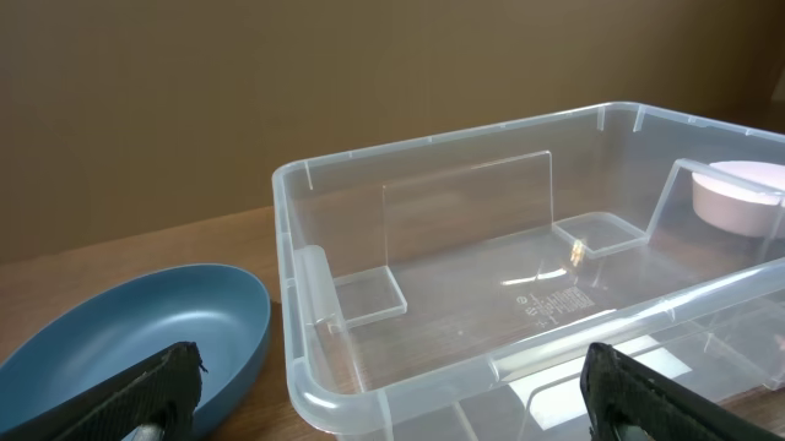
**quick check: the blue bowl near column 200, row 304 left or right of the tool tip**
Left, no doubt.

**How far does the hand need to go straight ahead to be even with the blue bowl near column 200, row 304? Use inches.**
Looks like 9.5 inches.

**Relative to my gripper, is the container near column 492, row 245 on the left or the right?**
The answer is right.

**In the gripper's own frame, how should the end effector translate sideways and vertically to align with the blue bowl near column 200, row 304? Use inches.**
The alignment correction needed for the blue bowl near column 200, row 304 in the tool frame is 7.5 inches left and 6.8 inches down.

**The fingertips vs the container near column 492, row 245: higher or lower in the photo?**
In the photo, the fingertips appear lower than the container near column 492, row 245.

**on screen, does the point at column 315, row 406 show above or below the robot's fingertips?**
In the picture, the point at column 315, row 406 is below the robot's fingertips.

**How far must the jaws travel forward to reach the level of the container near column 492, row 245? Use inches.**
Roughly 12.7 inches ahead of the tips.

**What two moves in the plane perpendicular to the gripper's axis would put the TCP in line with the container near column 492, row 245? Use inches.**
Move the gripper 4.4 inches right and 5.9 inches down.

